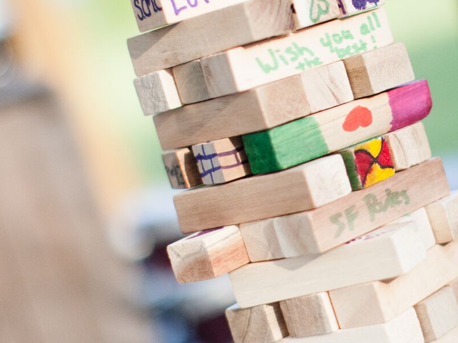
[request] how long is the thing, the hand painted block at (294, 52)
A) 15.8 cm
B) 8.1 cm
C) 30.9 cm
D) 4.1 cm
[reply] B) 8.1 cm
[request] What is the longest measurement of the wooden jenga block at (345, 215)?
A) 13.2 cm
B) 7.7 cm
C) 4.5 cm
[reply] B) 7.7 cm
[request] Now find how far the hand painted block at (294, 52) is from the wooden jenga block at (345, 215).
A) 6.3 cm
B) 57.2 cm
C) 13.1 cm
D) 27.4 cm
[reply] A) 6.3 cm
